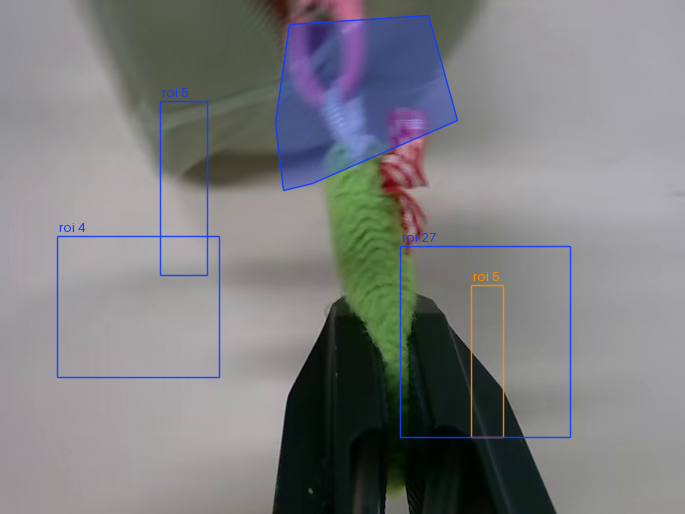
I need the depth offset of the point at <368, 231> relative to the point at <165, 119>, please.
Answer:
around -2.0 inches
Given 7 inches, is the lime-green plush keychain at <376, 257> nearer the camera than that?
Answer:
yes
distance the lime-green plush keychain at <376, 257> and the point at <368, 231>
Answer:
around 0.2 inches
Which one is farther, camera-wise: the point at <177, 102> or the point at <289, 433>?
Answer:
the point at <177, 102>
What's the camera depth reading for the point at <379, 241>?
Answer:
around 2.9 inches
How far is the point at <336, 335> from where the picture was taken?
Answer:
around 2.7 inches
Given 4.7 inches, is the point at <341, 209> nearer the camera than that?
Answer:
yes
